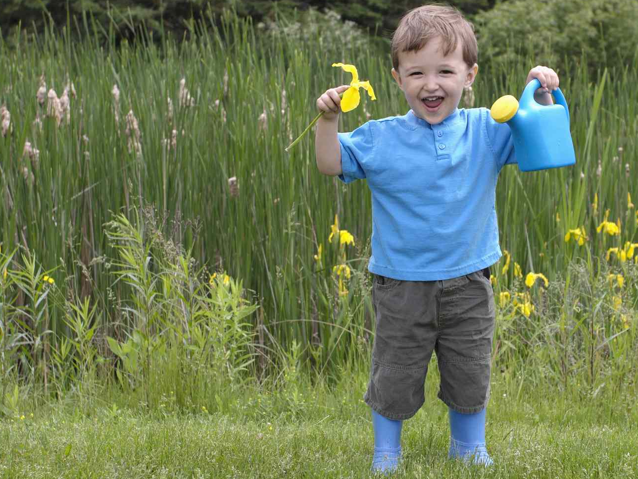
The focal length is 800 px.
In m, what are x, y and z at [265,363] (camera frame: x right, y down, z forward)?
(-0.24, 0.56, 3.64)

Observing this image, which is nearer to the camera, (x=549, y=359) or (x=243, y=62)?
(x=549, y=359)

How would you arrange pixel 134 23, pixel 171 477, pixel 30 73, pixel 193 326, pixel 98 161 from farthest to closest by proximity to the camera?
1. pixel 134 23
2. pixel 30 73
3. pixel 98 161
4. pixel 193 326
5. pixel 171 477

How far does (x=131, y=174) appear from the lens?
3.78 meters

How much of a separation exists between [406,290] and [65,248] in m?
1.92

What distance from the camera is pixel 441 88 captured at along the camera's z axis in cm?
224

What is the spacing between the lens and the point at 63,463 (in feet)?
7.93

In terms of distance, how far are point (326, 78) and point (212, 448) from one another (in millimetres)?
3019

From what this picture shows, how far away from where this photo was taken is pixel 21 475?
2.32 m

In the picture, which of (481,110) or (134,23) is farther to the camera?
(134,23)

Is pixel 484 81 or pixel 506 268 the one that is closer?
pixel 506 268

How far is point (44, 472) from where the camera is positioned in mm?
2305

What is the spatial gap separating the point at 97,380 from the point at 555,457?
6.26 feet

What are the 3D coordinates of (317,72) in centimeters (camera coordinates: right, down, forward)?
(-1, -105, 507)

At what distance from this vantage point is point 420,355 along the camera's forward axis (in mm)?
2369

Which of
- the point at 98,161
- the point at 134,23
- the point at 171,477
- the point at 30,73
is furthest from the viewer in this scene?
the point at 134,23

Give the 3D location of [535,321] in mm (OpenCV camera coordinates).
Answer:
(989, 375, 3649)

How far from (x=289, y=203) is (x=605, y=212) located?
1.73 meters

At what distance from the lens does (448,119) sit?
2.34 m

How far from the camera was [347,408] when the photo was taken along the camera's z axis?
10.3ft

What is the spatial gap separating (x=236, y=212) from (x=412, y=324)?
5.17ft

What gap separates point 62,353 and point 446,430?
1546mm

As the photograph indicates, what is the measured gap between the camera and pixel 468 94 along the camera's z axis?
4192 millimetres
